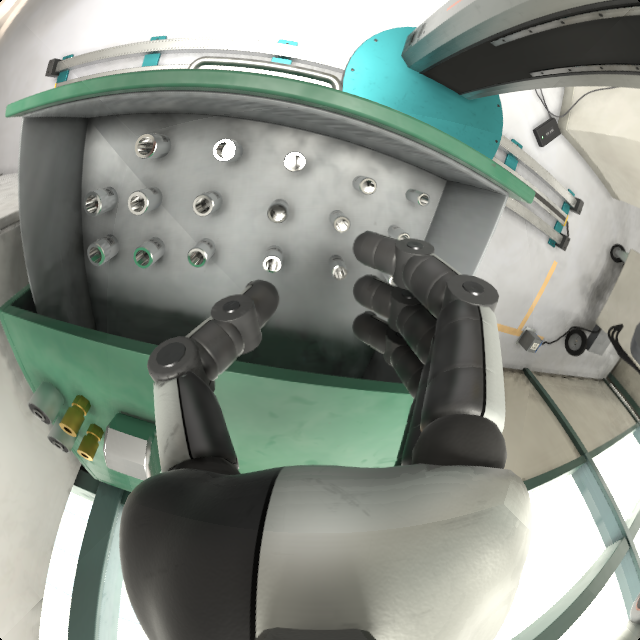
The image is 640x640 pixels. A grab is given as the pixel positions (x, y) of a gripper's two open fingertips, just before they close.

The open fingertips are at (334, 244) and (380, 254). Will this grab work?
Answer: No

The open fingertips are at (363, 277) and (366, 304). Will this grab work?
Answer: No

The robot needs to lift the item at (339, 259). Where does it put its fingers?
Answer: [[320, 269], [352, 257]]

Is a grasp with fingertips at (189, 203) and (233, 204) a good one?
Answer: Yes

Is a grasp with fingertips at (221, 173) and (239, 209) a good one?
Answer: No

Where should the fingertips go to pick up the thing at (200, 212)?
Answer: [[202, 183], [219, 218]]

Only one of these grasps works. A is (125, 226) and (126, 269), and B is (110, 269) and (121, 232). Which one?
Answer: B

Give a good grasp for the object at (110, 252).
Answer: [[106, 268], [113, 225]]

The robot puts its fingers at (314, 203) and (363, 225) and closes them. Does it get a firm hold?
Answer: Yes

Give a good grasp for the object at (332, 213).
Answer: [[323, 228], [352, 208]]

